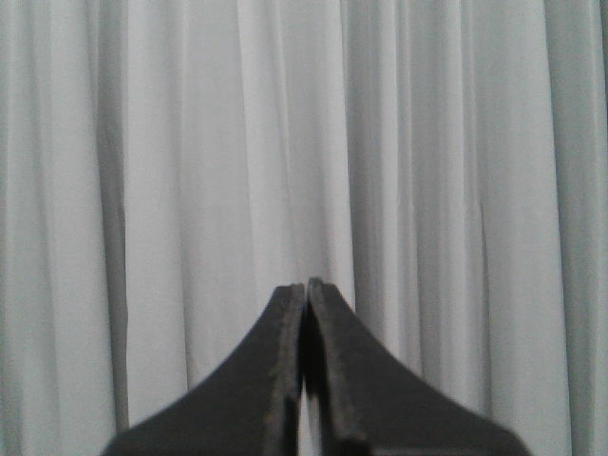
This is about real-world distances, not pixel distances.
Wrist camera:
Euclidean the spot at pixel <571, 125>–the spot at pixel <321, 252> ... 44 centimeters
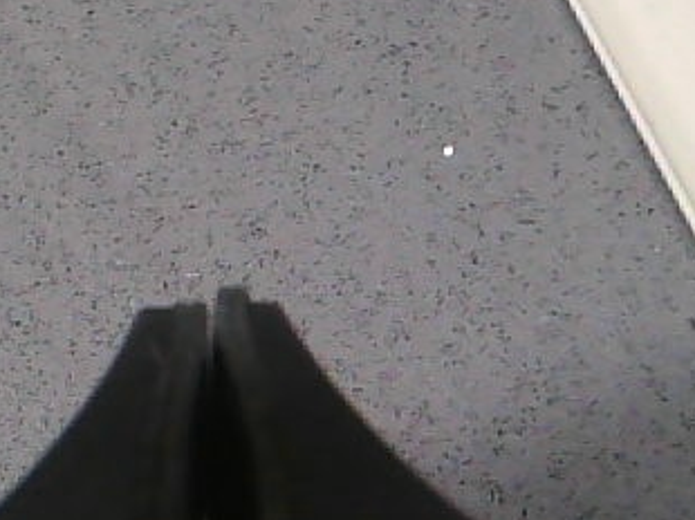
Euclidean the spot at pixel <175, 133>–the spot at pixel <675, 45> ... 20 centimeters
